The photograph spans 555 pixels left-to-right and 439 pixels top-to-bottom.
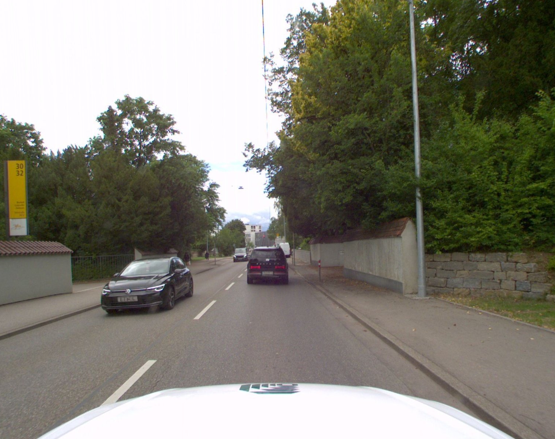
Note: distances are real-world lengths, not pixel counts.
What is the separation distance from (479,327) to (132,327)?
655 cm

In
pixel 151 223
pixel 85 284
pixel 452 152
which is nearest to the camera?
pixel 452 152

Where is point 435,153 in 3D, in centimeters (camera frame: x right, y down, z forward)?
(434, -175, 1021)

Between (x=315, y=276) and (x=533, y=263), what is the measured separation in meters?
11.8

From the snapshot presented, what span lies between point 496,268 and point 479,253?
522 millimetres

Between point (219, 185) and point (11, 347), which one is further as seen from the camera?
point (219, 185)

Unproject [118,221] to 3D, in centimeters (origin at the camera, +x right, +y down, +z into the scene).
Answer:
(-999, 18, 2205)

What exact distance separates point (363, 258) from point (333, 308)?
18.7 ft

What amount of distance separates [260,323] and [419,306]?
12.2ft

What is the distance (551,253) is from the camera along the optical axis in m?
8.86

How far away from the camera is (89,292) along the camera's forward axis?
14757 millimetres

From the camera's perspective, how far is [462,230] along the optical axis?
9580 millimetres

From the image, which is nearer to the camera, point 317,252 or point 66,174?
point 66,174

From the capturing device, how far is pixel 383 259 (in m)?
12.1

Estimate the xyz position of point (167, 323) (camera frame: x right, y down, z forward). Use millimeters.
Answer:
(-2386, 2216, 7465)

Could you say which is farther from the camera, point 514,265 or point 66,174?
point 66,174

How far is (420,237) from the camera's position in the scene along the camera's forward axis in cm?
977

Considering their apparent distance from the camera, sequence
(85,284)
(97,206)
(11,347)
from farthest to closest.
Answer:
(97,206) > (85,284) > (11,347)

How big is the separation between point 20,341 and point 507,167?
1203cm

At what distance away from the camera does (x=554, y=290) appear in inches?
312

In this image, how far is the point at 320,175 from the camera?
1204 centimetres

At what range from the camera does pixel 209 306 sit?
31.3 feet

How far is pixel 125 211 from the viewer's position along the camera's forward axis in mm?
22482
